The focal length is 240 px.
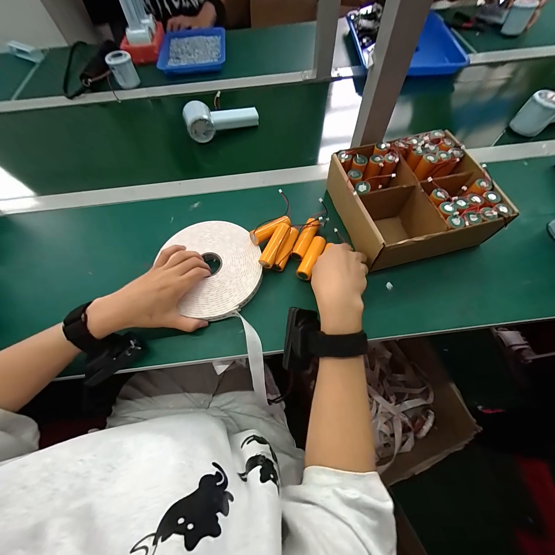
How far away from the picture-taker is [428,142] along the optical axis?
0.377 metres

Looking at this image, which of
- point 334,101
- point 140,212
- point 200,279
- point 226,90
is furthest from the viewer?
point 334,101

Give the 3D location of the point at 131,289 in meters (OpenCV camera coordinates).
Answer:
(-0.182, 0.015, 0.306)

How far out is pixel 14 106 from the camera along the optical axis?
0.608m

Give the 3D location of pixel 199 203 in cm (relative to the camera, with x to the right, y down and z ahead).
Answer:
(-14.3, -13.6, 45.0)

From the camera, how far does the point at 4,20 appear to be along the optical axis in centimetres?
77.8

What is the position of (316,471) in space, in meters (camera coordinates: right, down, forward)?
(0.037, 0.186, 0.235)

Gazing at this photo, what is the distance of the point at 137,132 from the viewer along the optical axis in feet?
2.790

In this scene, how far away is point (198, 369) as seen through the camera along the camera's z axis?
0.496 metres

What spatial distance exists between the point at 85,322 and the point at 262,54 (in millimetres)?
1034

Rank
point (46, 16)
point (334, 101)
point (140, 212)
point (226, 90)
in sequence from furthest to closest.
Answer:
point (334, 101) > point (46, 16) > point (226, 90) > point (140, 212)

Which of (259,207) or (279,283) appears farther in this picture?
(259,207)

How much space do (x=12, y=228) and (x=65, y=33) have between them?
0.741 metres

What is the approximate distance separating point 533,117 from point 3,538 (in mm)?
869

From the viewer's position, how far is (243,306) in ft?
1.158

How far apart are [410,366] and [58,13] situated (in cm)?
149.0

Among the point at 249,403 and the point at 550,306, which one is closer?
the point at 550,306

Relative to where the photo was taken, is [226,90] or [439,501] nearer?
[226,90]

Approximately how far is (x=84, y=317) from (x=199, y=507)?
23.5cm

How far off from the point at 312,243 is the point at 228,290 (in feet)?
0.475

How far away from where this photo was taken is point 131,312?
29.5cm

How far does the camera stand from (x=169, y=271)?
0.317m

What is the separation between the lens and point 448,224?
1.036 feet
